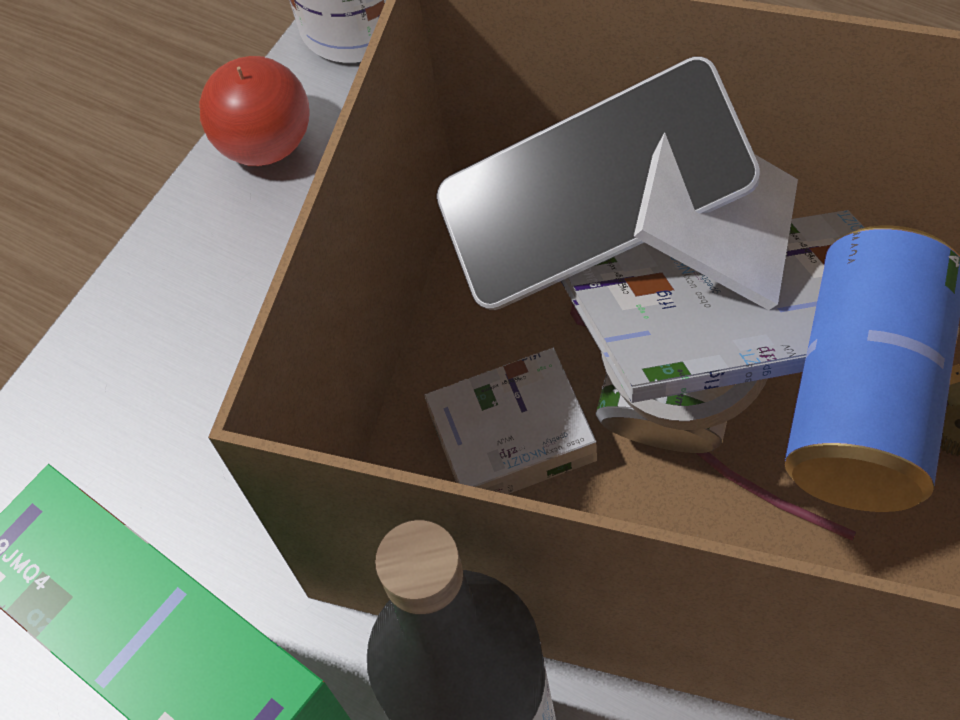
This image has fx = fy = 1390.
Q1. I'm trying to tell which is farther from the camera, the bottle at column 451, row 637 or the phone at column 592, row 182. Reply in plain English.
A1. Between the bottle at column 451, row 637 and the phone at column 592, row 182, the one lying at greater depth is the phone.

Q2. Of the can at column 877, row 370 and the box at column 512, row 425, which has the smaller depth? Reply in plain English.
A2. In the depth comparison of the can at column 877, row 370 and the box at column 512, row 425, the closer one is the can.

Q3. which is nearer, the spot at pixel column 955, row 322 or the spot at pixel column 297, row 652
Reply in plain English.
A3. Comparing the spot at pixel column 955, row 322 and the spot at pixel column 297, row 652, the smaller distance from the camera belongs to the spot at pixel column 955, row 322.

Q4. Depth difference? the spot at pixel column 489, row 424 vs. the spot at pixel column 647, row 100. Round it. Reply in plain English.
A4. Along the depth axis, the spot at pixel column 489, row 424 lies beyond the spot at pixel column 647, row 100 by 12 cm.

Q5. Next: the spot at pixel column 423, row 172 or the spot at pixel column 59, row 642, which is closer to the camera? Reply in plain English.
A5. The nearer to the camera, of the spot at pixel column 423, row 172 and the spot at pixel column 59, row 642, is the spot at pixel column 59, row 642.

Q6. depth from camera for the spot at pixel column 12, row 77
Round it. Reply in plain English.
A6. In this image, the depth of the spot at pixel column 12, row 77 is roughly 225 cm.

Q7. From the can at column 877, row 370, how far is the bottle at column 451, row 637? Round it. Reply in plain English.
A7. The distance separating the can at column 877, row 370 and the bottle at column 451, row 637 is roughly 23 cm.

